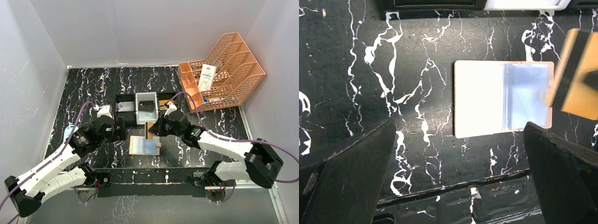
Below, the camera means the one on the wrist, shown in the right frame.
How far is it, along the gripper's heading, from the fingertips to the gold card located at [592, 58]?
3.0 in
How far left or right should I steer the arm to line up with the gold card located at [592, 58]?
right 4.9 in
